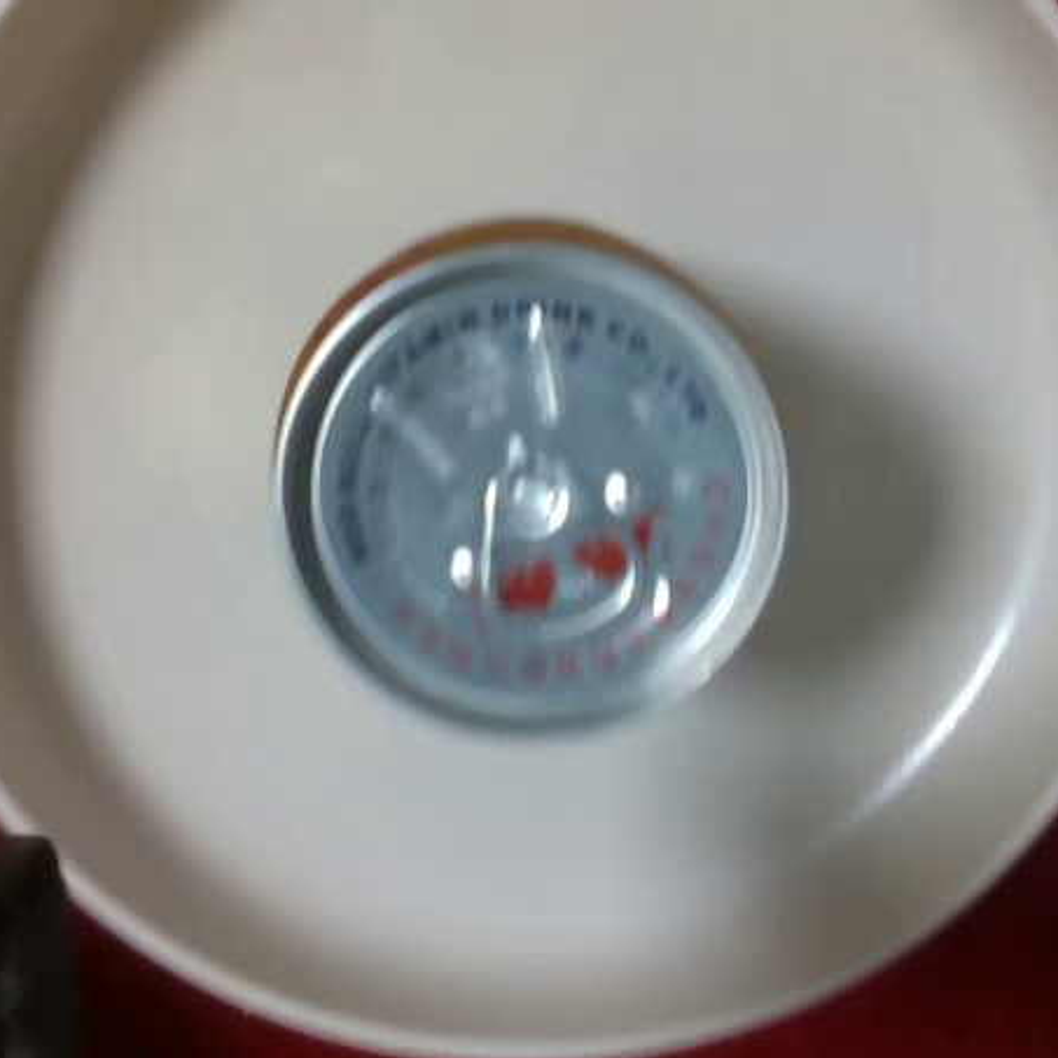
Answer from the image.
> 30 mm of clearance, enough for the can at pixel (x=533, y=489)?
no
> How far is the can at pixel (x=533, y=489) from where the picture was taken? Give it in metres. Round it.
Maybe 0.17 m.
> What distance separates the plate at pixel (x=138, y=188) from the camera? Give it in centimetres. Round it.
Somewhere near 24 cm.
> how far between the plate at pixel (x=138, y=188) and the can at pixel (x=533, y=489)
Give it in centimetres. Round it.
About 11 cm, straight-line.
